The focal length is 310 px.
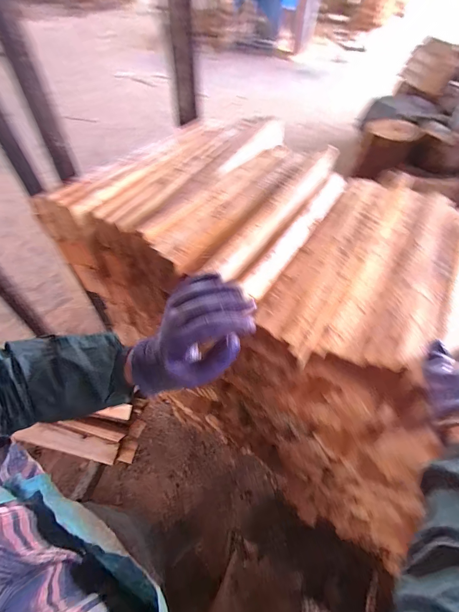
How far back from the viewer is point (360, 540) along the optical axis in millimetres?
972

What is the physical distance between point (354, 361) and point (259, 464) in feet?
3.46

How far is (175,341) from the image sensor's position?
1.078ft

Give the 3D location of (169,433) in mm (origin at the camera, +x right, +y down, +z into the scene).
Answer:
(-279, 590, 1413)

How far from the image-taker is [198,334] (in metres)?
0.32

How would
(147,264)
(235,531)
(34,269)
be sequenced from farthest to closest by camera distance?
(34,269), (235,531), (147,264)

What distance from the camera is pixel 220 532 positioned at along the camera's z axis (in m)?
1.18

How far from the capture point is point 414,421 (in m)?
0.39

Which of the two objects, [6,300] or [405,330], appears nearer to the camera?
[405,330]

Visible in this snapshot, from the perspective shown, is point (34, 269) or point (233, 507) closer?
point (233, 507)

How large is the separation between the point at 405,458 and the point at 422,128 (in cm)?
254.5

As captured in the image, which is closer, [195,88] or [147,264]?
[147,264]

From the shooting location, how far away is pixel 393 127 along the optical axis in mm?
2350

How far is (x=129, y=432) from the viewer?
1186mm

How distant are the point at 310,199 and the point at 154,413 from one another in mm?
1229

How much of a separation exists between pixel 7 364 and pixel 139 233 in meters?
0.25

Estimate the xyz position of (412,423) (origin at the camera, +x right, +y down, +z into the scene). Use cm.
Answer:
(23.8, 15.2, 39.7)

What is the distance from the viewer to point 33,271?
188.2 centimetres

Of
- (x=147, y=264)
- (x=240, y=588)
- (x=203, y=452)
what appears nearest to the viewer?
(x=147, y=264)

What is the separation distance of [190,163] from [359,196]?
0.38m

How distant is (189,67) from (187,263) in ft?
2.26

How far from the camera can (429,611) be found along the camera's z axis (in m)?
0.23

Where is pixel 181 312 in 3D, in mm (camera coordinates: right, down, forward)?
(-52, 7, 334)
